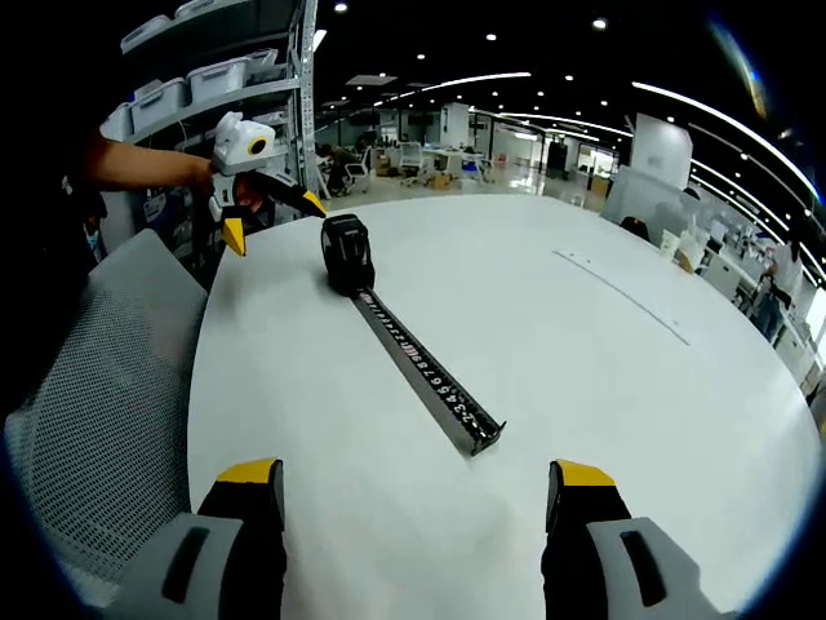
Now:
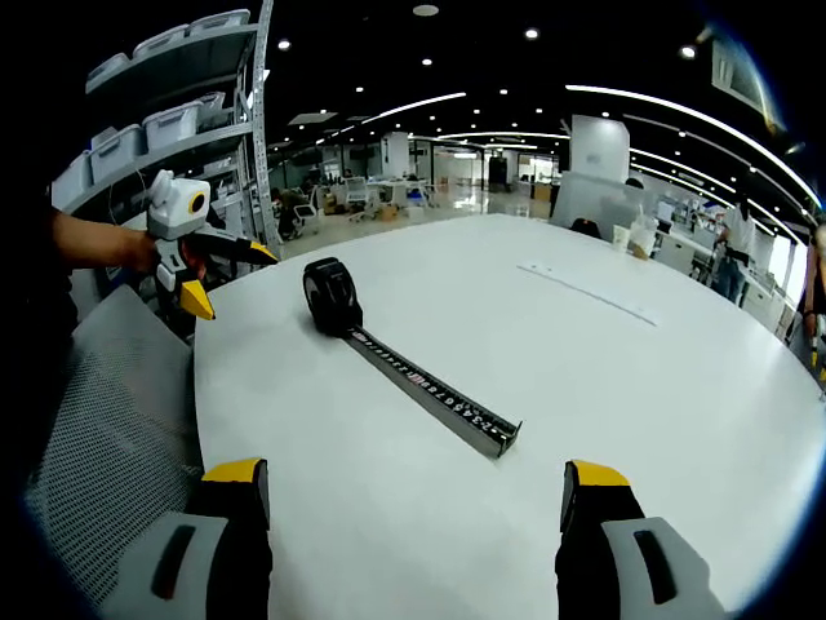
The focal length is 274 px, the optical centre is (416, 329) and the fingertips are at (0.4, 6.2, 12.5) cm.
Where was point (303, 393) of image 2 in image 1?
[298, 346]
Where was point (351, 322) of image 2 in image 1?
[362, 282]
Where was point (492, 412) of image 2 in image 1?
[477, 403]
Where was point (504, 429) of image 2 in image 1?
[485, 425]
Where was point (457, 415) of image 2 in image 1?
[440, 398]
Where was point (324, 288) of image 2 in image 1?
[337, 244]
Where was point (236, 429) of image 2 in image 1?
[229, 372]
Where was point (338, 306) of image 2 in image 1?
[350, 264]
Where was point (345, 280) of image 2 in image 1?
[359, 238]
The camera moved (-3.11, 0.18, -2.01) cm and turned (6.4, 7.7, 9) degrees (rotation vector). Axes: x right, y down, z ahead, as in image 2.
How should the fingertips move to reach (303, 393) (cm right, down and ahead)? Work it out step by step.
In image 1: (298, 346)
Lens distortion: small
Without the rotation = (298, 346) rotated by (-6.4, -7.7, -9) degrees = (256, 402)
Parallax in x = 256 − 303 = -47 px
Pixels from centre = 256 − 416 = -160 px
Depth = (focal length × move right − pixels from centre × move ahead) ÷ parallax = (274 × (-3.11) − (-160) × (-2.01)) ÷ (-47) = (-852.14 − 321.6) ÷ (-47) = -1173.74 ÷ (-47) = 25.0 cm
Right of the camera ≈ -11.2 cm
Down from the camera ≈ 6.3 cm
Offset = (right, down, depth) − fingertips = (-11.2, 6.3, 25.0) − (0.4, 6.2, 12.5) = (-11.6, 0.1, 12.5) cm
Between the fingers? no
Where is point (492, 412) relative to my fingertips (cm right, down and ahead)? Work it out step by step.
In image 1: (477, 403)
Lens distortion: small
Without the rotation = (477, 403) rotated by (-6.4, -7.7, -9) degrees = (454, 427)
Parallax in x = 454 − 492 = -38 px
Pixels from centre = 454 − 416 = 38 px
Depth = (focal length × move right − pixels from centre × move ahead) ÷ parallax = (274 × (-3.11) − 38 × (-2.01)) ÷ (-38) = (-852.14 − (-76.38)) ÷ (-38) = -775.76 ÷ (-38) = 20.4 cm
Right of the camera ≈ 6.0 cm
Down from the camera ≈ 6.5 cm
Offset = (right, down, depth) − fingertips = (6.0, 6.5, 20.4) − (0.4, 6.2, 12.5) = (5.6, 0.3, 7.9) cm
Between the fingers? no
